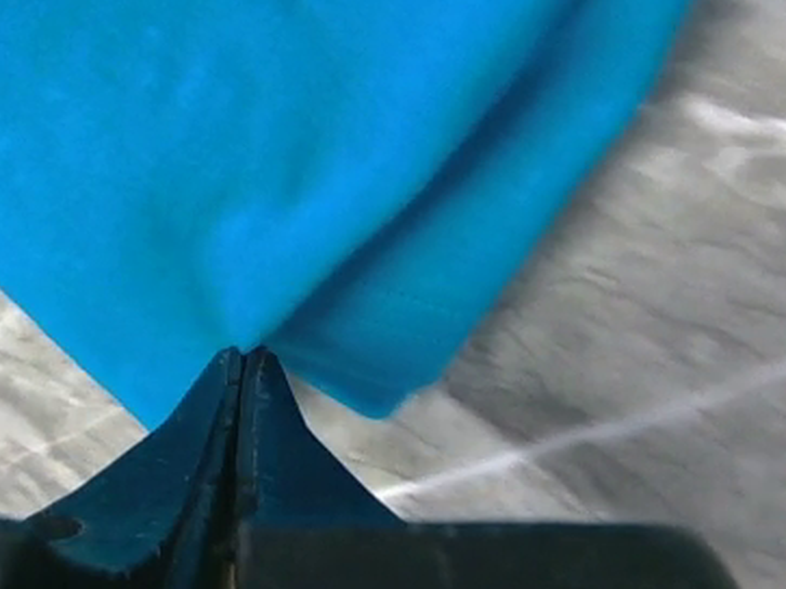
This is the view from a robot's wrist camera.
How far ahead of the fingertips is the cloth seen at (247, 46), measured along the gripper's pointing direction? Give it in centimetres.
2.8
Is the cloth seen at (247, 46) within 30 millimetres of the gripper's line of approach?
nope
